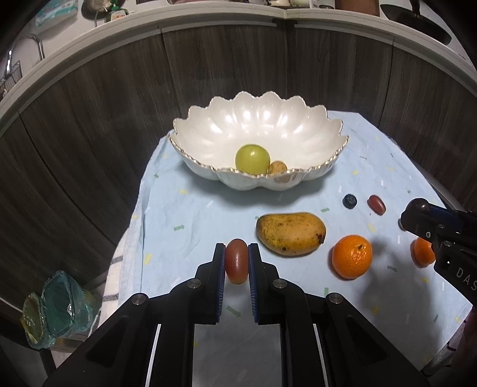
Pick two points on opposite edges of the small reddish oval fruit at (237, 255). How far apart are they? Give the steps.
Real size ≈ 3.0 cm
Endpoints: (237, 238), (237, 284)
Apparent size = 284 − 238 = 46 px
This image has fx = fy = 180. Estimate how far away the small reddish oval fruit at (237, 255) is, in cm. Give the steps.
Distance = focal length × real size / apparent size = 180 × 3.0 / 46 = 11.7 cm
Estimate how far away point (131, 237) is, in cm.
21.4
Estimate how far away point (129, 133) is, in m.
0.386
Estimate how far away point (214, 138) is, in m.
0.334
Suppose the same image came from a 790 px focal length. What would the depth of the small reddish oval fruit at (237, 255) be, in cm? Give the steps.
Distance = focal length × real size / apparent size = 790 × 3.0 / 46 = 51.5 cm
